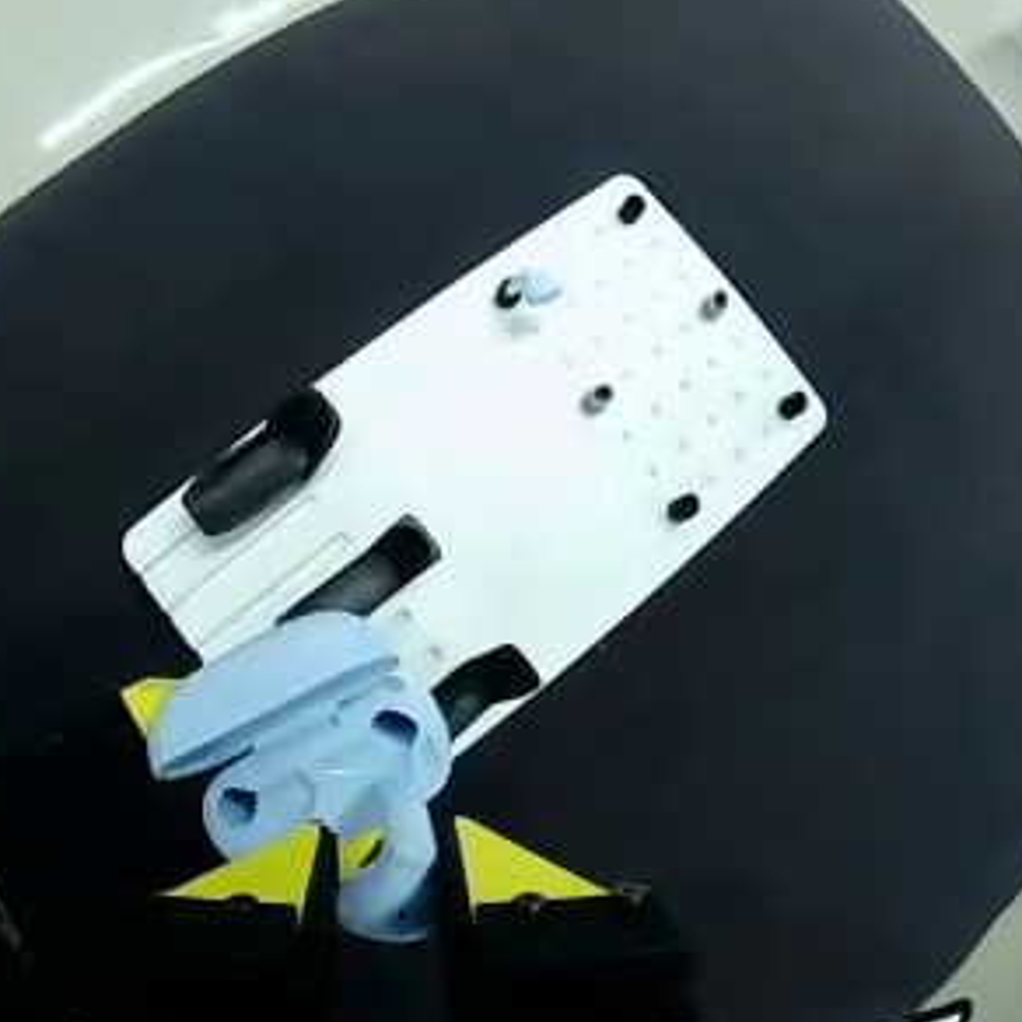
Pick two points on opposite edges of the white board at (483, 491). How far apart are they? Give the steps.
Physical size ≈ 15.9 cm
Edges: (373, 345), (598, 643)
Size in the image = √((598 - 373)² + (643 - 345)²) = 373 px
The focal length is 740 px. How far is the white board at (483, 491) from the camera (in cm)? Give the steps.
Distance from the camera = focal length · physical size / size in the image = 740 · 15.9 / 373 = 31.5 cm
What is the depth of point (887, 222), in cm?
33.7
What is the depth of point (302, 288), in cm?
31.2
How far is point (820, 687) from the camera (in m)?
0.315
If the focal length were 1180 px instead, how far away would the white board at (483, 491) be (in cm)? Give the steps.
Distance from the camera = focal length · physical size / size in the image = 1180 · 15.9 / 373 = 50.3 cm
